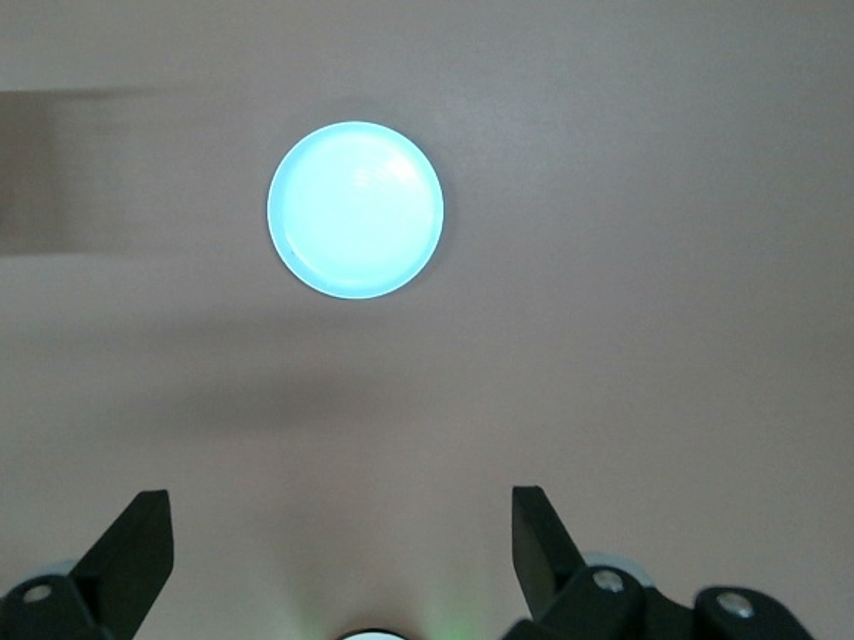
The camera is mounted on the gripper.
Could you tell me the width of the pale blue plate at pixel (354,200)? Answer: Close to 185 mm.
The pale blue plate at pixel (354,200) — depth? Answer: Depth: 620 mm.
